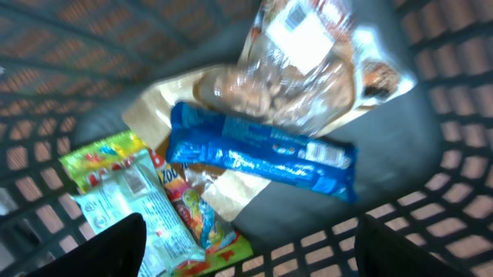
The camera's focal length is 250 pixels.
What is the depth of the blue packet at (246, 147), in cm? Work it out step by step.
Real size ≈ 18.3 cm
Endpoints: (171, 131), (354, 171)
Size in the image = √((354 - 171)² + (171 - 131)²) = 187 px
Distance = focal length · real size / size in the image = 250 · 18.3 / 187 = 24.5 cm
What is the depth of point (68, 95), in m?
0.206
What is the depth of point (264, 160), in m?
0.234
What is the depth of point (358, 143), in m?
0.265
